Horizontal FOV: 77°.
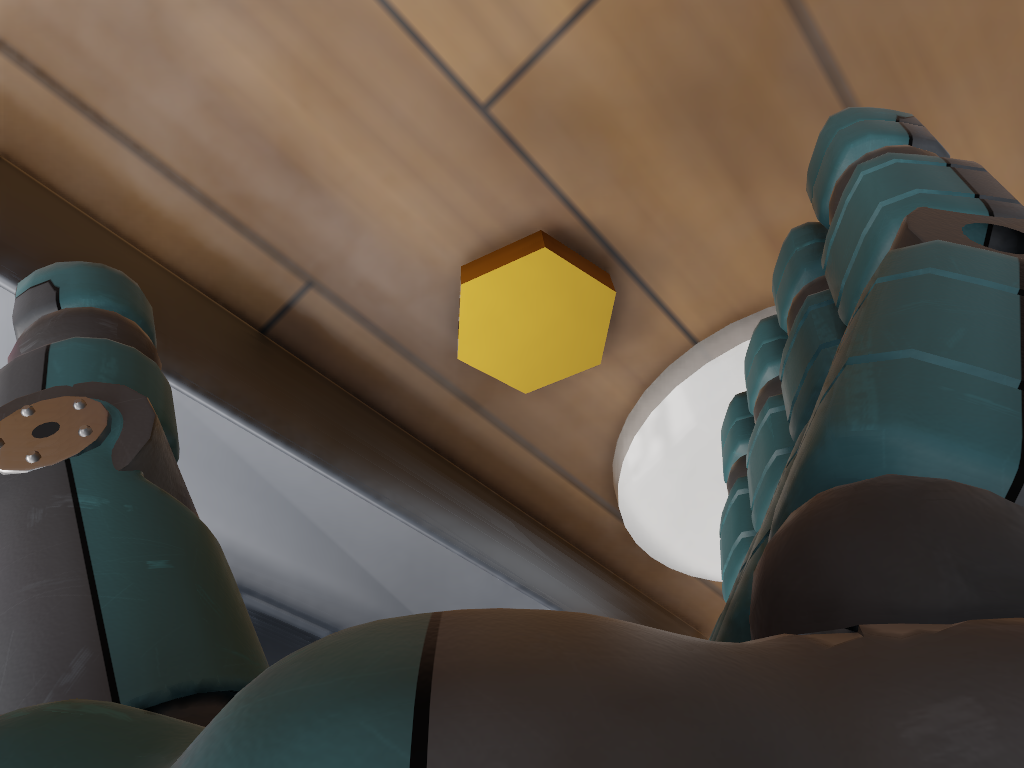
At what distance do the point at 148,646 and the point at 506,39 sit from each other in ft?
0.606

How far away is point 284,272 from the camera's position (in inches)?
9.38

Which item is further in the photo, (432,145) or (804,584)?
(432,145)

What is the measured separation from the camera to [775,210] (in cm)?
23.5

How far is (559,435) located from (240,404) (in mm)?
141

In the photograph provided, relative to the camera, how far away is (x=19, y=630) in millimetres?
80

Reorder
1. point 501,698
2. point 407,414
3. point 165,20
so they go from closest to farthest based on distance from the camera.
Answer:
1. point 501,698
2. point 165,20
3. point 407,414

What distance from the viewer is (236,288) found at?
0.241 m

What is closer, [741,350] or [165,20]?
[165,20]

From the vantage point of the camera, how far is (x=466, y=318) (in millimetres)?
239

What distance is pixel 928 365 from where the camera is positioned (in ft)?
0.204

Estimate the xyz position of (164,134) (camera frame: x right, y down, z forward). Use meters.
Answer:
(-0.112, -0.080, 0.205)

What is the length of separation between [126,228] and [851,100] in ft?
0.824

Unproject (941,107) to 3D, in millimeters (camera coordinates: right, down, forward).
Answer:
(145, -93, 215)

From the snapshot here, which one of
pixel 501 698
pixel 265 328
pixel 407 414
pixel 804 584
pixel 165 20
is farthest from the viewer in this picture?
pixel 407 414

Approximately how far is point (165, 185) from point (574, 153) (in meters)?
0.139

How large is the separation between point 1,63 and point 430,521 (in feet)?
0.675

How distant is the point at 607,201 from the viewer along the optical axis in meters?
0.229

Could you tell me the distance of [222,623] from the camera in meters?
0.088

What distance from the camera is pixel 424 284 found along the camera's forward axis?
0.245 metres

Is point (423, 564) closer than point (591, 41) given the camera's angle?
No

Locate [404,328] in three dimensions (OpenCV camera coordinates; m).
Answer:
(-0.043, -0.022, 0.257)

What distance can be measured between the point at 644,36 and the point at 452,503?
0.633 feet
